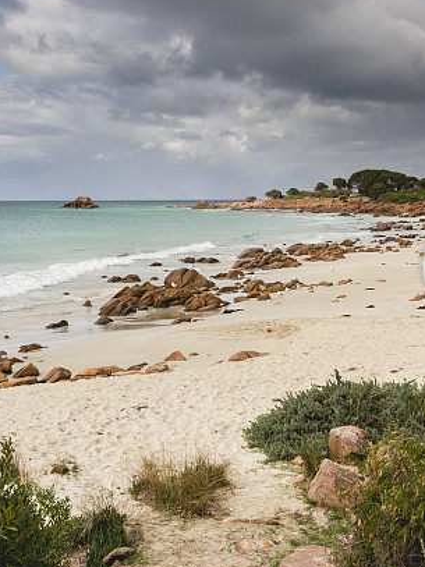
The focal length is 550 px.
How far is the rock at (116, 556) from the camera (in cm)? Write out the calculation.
Opposite edges: (101, 561), (135, 548)
True size ≈ 31.4 cm
Size in pixels = √((135 − 101)² + (561 − 548)²) = 36 px
Depth = focal length × true size ÷ size in pixels = 550 × 31.4 ÷ 36 = 479.7 cm
